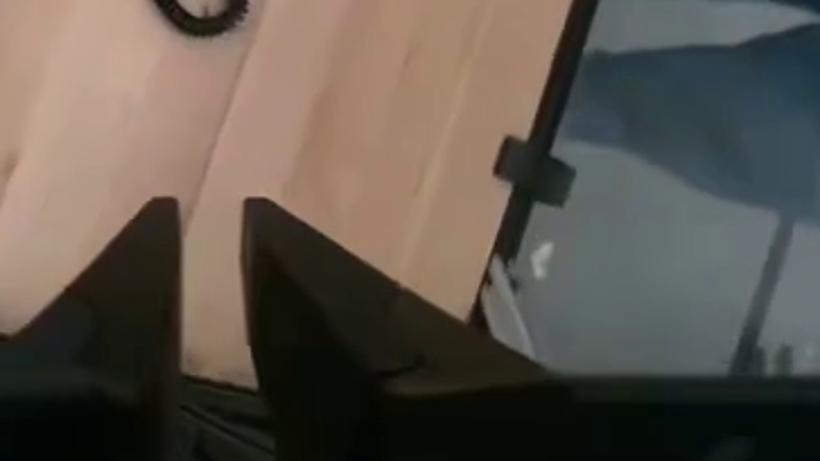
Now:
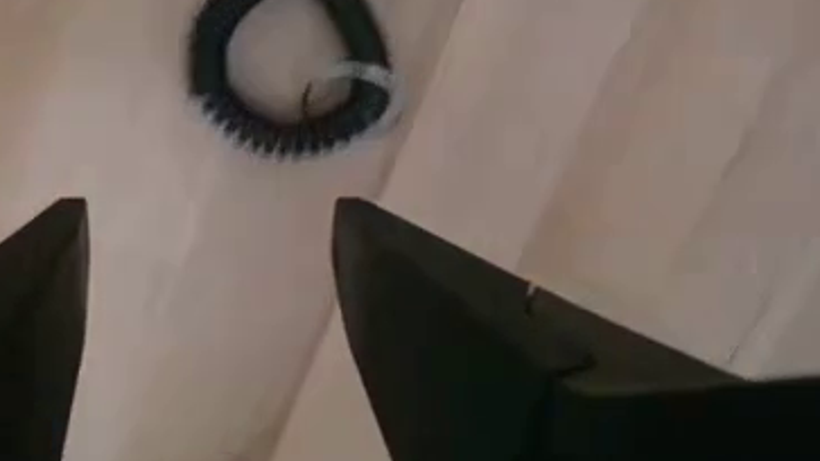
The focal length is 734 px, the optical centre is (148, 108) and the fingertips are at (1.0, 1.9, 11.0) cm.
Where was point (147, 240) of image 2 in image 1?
[123, 80]
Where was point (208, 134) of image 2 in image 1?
[159, 23]
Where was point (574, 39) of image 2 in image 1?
out of view
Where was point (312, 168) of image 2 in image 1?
[210, 47]
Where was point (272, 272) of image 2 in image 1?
[187, 107]
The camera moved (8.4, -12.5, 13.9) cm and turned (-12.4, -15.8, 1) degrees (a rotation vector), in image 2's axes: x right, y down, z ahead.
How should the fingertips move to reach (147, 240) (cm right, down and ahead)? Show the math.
Same point in image 1: (123, 80)
Lens distortion: small
Without the rotation = (123, 80) rotated by (12.4, 15.8, -1) degrees = (330, -89)
Parallax in y = -89 - 240 = -329 px
Pixels from centre = -89 - 108 = -197 px
Depth = (focal length · move down - pixels from centre · move ahead) / parallax = (734 · (-12.5) - (-197) · 13.9) / (-329) = (-9175 - (-2738.3)) / (-329) = -6436.7 / (-329) = 19.6 cm
Right of the camera = (x - centre x) · depth / focal length = (147 - 148) · 19.6 / 734 = 0.0 cm
Down from the camera = (y - centre y) · depth / focal length = (240 - 108) · 19.6 / 734 = 3.5 cm
Offset = (right, down, depth) - fingertips = (0.0, 3.5, 19.6) - (1.0, 1.9, 11.0) = (-1.0, 1.6, 8.6) cm
If I closed now, would that point be between the fingertips? no
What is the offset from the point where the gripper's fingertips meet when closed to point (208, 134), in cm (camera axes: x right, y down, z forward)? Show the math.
Same point in image 1: (159, 23)
Lens distortion: small
Without the rotation = (159, 23) rotated by (12.4, 15.8, -1) degrees = (371, -156)
Parallax in y = -156 - 134 = -290 px
Pixels from centre = -156 - 108 = -264 px
Depth = (focal length · move down - pixels from centre · move ahead) / parallax = (734 · (-12.5) - (-264) · 13.9) / (-290) = (-9175 - (-3669.6)) / (-290) = -5505.4 / (-290) = 19.0 cm
Right of the camera = (x - centre x) · depth / focal length = (208 - 148) · 19.0 / 734 = 1.6 cm
Down from the camera = (y - centre y) · depth / focal length = (134 - 108) · 19.0 / 734 = 0.7 cm
Offset = (right, down, depth) - fingertips = (1.6, 0.7, 19.0) - (1.0, 1.9, 11.0) = (0.6, -1.2, 8.0) cm
If I closed now, would that point be between the fingertips? no
